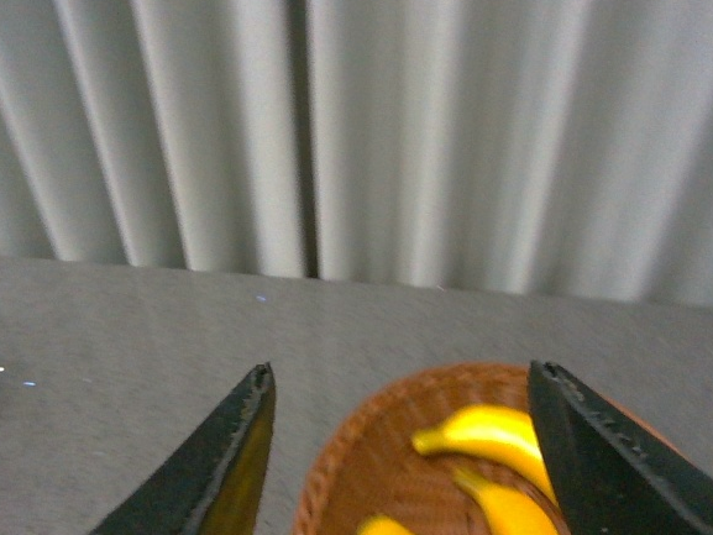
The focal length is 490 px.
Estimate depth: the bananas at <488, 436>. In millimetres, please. Around 363 mm.
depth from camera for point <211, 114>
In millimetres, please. Around 550 mm.
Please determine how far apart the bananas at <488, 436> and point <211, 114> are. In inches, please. Around 17.2 in.
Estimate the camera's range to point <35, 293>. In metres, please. Around 0.589 m.
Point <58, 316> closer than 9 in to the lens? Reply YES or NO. NO.
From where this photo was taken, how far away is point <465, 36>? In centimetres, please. Around 46.1 cm.
